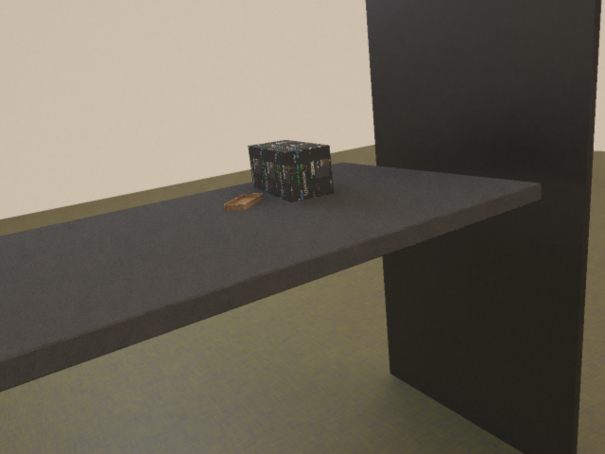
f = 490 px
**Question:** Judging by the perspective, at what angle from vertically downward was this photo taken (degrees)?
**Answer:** 74

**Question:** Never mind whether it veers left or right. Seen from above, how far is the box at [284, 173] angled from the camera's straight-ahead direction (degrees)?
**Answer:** 23

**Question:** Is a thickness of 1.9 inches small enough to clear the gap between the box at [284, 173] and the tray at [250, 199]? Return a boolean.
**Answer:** False

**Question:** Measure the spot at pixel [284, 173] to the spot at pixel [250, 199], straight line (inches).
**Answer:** 3.9

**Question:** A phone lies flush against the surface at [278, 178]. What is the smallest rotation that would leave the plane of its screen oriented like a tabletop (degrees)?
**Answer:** 90

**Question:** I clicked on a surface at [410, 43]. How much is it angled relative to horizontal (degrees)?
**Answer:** 90

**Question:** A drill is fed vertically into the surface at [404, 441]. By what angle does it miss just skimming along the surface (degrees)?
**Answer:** 90

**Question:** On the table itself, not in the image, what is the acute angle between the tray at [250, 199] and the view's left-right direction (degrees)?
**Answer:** 71

